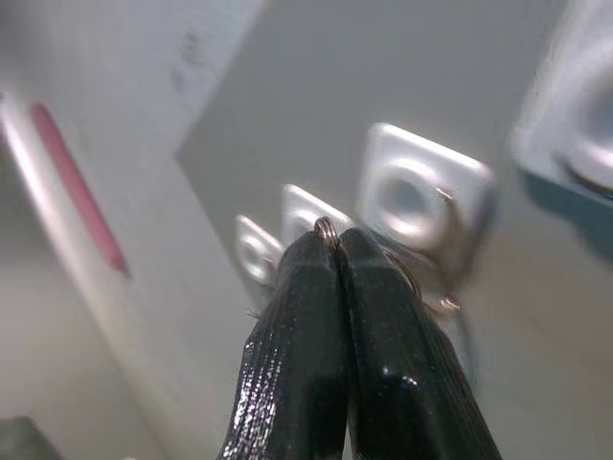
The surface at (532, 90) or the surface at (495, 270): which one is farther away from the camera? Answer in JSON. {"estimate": "surface at (495, 270)"}
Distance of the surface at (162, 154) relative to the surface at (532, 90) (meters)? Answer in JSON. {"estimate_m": 0.268}
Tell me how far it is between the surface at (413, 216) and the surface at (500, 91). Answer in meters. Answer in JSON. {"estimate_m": 0.044}
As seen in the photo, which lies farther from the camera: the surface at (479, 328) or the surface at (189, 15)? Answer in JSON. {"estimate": "surface at (189, 15)"}
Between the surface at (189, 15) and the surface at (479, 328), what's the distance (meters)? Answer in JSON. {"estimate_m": 0.195}
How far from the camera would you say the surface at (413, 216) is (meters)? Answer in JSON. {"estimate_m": 0.124}
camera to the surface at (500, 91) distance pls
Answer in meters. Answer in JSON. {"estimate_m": 0.095}
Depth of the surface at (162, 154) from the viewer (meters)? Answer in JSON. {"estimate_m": 0.301}
